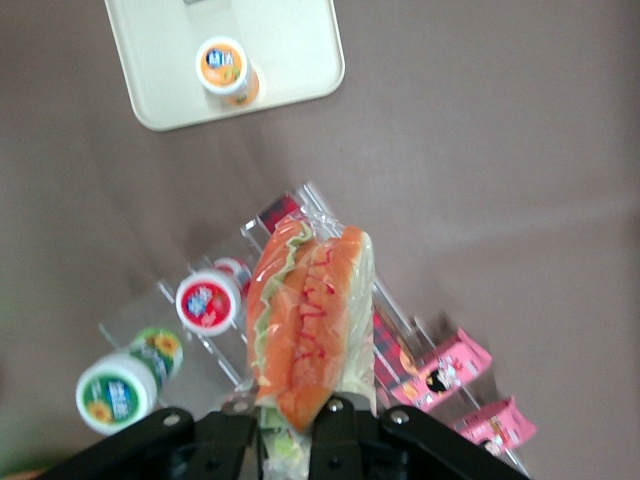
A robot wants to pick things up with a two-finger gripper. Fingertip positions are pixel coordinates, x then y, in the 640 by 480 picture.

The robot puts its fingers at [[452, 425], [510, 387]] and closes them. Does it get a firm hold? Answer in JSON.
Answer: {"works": true}

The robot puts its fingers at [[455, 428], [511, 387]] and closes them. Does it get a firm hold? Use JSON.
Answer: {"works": true}

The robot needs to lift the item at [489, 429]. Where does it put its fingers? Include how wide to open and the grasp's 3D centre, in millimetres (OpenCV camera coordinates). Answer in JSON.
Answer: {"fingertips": [[454, 429], [518, 401]], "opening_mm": 90, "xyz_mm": [211, 228, 498]}

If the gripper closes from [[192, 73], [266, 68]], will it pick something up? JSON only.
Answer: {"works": true}

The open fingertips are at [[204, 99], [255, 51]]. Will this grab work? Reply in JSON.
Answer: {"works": true}

